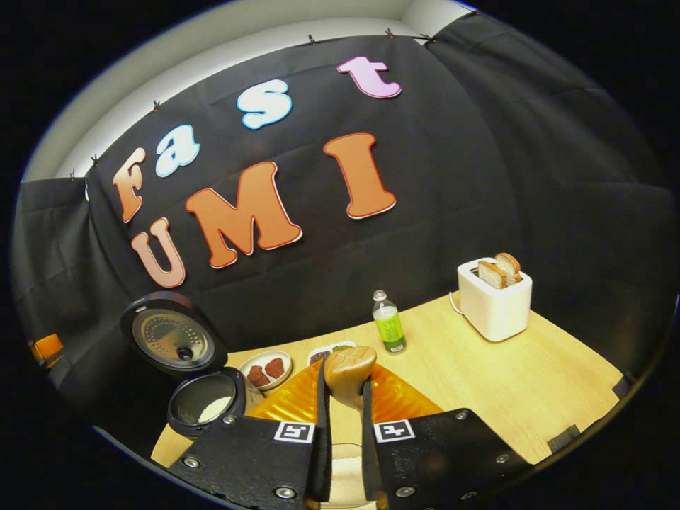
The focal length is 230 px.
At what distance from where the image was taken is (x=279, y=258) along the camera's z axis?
0.73 meters

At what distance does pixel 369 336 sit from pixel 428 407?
0.63 metres

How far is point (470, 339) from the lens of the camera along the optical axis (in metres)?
0.47

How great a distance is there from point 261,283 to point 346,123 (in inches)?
26.99

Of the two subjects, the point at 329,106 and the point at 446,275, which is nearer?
the point at 329,106

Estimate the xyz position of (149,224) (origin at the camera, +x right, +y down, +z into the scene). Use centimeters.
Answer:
(-78.9, -14.8, 68.4)

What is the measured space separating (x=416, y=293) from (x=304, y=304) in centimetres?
40.5

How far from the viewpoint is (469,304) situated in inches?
20.13

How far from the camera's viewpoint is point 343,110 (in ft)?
2.01

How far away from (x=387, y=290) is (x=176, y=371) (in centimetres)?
71.8

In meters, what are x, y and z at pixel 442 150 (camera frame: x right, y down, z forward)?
(0.351, -0.412, 0.648)

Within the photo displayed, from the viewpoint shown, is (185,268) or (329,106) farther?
(185,268)

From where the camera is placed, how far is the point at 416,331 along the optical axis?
23.81 inches

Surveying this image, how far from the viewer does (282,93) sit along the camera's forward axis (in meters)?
0.58

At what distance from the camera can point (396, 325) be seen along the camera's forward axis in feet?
1.68

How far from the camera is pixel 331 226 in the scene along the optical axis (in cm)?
71.7

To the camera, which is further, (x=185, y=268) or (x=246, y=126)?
(x=185, y=268)
